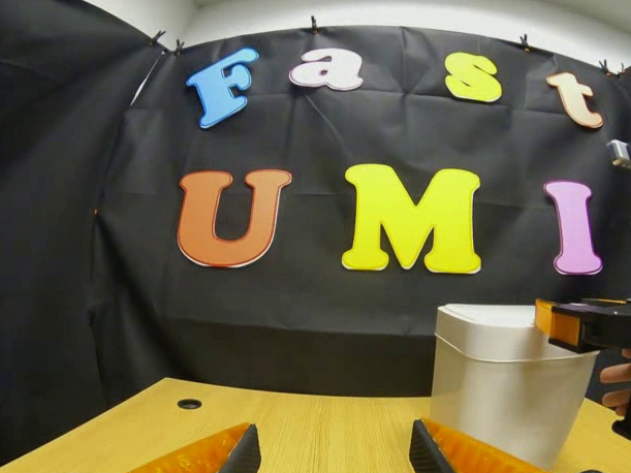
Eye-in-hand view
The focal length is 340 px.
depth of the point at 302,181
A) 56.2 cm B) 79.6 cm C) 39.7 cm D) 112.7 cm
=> B
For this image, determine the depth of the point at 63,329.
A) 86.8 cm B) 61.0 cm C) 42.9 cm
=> B
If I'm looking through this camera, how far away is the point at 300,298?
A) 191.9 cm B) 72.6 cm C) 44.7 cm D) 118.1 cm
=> B
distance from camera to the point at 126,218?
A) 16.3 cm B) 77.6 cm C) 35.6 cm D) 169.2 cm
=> B
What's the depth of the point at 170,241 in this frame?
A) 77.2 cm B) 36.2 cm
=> A
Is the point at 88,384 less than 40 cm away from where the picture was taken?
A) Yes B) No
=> B
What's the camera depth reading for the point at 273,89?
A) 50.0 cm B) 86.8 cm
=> B
